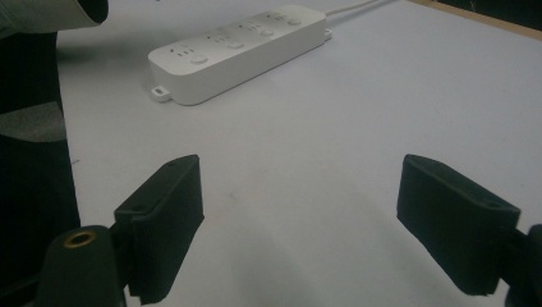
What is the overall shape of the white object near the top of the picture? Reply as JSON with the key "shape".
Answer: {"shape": "long box with rounded corners"}
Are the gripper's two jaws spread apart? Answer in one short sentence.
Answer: Yes, the two jaws are spread apart.
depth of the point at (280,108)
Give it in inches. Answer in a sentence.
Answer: Along the camera's viewing axis, the point at (280,108) is 9.8 in out.
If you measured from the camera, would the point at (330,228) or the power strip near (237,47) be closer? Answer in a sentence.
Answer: When the point at (330,228) and the power strip near (237,47) are compared by distance to the camera, the closer is the point at (330,228).
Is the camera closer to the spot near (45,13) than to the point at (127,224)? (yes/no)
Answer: No
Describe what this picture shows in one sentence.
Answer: A white power strip with a cord lies on a pale tabletop, with two dark gripper fingers open in the foreground and dark material along the left edge.
